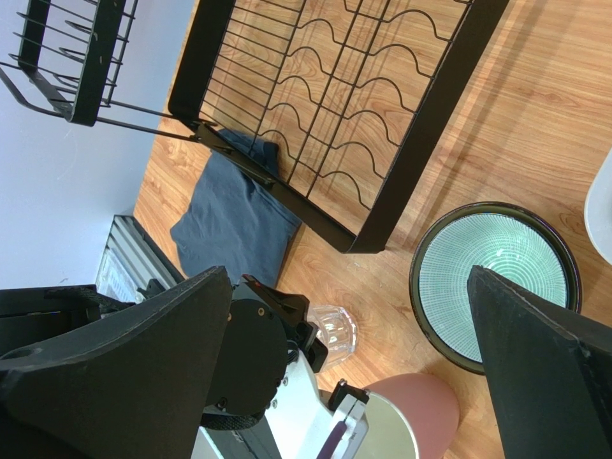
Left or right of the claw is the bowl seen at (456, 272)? right
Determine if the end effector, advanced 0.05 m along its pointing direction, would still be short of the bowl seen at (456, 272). yes
